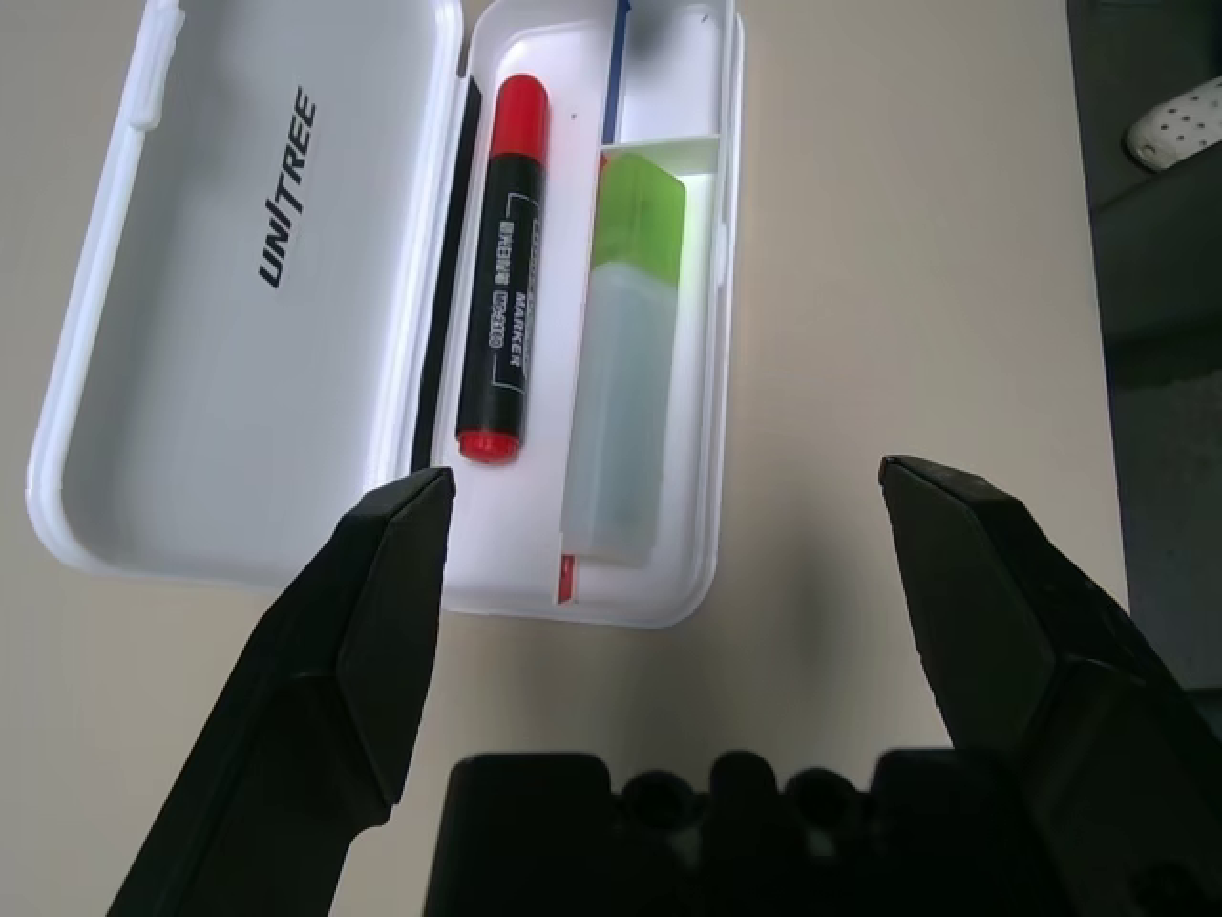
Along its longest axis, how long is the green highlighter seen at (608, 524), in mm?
114 mm
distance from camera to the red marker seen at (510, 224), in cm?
22.2 cm
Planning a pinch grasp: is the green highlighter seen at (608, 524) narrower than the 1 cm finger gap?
no
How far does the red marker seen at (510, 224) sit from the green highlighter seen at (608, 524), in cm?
9.5 cm
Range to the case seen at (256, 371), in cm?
17.9 cm
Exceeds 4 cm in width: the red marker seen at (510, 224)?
no
